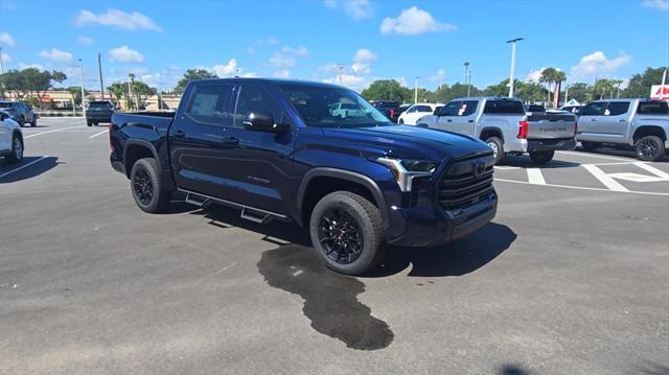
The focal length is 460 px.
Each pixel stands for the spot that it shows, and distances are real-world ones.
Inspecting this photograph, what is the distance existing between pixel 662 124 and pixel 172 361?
50.5 feet

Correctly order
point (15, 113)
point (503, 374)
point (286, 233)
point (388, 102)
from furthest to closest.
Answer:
point (388, 102) > point (15, 113) > point (286, 233) > point (503, 374)

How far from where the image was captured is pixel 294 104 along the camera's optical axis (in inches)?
192

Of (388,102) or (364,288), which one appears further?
(388,102)

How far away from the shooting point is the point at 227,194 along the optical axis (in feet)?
17.8

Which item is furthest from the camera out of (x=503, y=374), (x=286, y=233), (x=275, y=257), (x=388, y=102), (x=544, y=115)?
(x=388, y=102)

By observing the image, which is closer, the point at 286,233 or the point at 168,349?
the point at 168,349

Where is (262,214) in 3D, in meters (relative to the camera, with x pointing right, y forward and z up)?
(-0.79, 5.11, -0.30)

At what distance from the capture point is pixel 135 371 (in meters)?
2.86

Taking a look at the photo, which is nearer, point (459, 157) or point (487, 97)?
point (459, 157)

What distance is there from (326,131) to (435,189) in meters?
1.23

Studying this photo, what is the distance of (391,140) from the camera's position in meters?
4.18

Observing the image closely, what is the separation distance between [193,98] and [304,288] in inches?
122

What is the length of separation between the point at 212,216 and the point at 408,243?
11.5 feet

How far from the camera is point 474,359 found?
9.91ft

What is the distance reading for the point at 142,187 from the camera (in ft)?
22.2

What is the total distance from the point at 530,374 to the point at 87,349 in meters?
2.89

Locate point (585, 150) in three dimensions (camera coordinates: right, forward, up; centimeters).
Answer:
(936, 1720, 136)

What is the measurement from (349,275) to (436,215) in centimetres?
105

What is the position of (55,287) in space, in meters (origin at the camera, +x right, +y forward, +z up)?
(-2.47, 4.10, -0.89)

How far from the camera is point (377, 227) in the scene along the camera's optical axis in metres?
4.12

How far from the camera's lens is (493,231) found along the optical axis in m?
5.98

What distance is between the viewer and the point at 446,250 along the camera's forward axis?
5.24 meters
